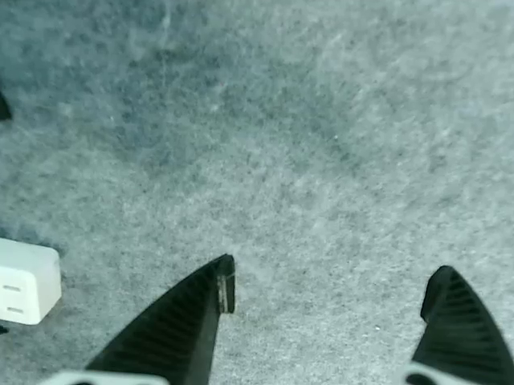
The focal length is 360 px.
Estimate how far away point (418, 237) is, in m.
0.16
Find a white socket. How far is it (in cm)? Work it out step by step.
Location: (28, 281)
Edges: (30, 244), (30, 325)
Span in pixels = 325 - 244 = 81 px
True span ~ 3.4 cm
Depth = focal length * true span / span in pixels = 360 * 3.4 / 81 = 15.1 cm
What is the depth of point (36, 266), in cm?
14.8
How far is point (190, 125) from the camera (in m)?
0.14
